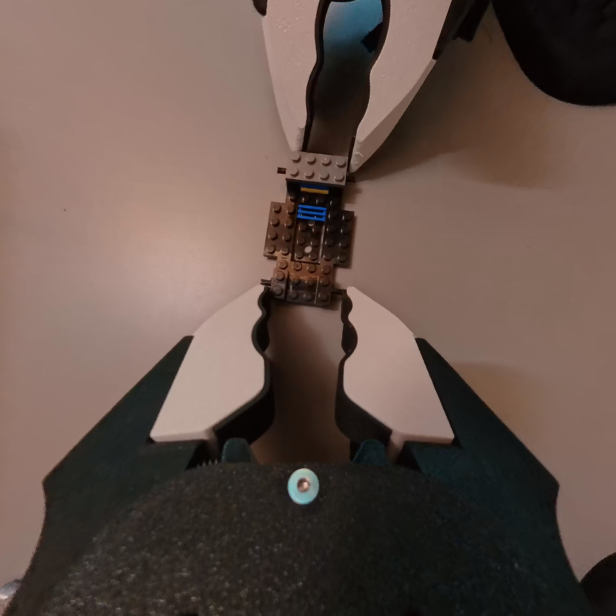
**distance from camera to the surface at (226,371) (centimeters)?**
7.8cm

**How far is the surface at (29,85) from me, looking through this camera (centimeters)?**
16.5cm

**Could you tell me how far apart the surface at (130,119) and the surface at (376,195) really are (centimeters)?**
16.0cm

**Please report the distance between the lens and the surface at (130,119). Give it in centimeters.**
16.2cm

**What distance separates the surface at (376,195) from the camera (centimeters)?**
15.4cm

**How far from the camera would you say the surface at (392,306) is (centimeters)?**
14.7cm

